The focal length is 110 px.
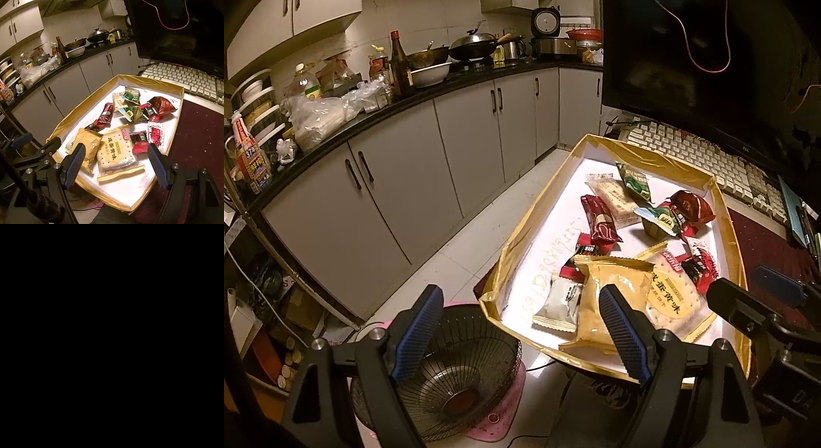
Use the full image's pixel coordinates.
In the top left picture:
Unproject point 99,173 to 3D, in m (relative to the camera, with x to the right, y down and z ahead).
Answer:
(-0.022, 0.101, 0.155)

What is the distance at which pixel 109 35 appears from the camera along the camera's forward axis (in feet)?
4.45

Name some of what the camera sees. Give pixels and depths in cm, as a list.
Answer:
- white tray floor (131, 186): 13.9 cm

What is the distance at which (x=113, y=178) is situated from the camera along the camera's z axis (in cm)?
15.5

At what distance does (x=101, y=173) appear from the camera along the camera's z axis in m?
0.15

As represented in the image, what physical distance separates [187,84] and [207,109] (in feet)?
0.34

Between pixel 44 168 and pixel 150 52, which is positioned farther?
pixel 150 52

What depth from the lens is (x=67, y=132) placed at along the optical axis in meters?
0.25

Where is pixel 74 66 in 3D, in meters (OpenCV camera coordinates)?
(-0.344, -0.421, 0.875)

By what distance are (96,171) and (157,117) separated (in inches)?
6.84

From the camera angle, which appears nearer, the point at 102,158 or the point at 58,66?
the point at 102,158

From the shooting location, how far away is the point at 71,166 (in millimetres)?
77

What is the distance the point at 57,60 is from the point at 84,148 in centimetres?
96.5

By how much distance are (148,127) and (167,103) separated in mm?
73

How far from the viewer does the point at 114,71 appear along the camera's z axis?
4.071 feet

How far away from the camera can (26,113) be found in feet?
2.24

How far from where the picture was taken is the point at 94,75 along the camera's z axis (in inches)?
42.16

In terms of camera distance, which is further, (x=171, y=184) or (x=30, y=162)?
(x=30, y=162)
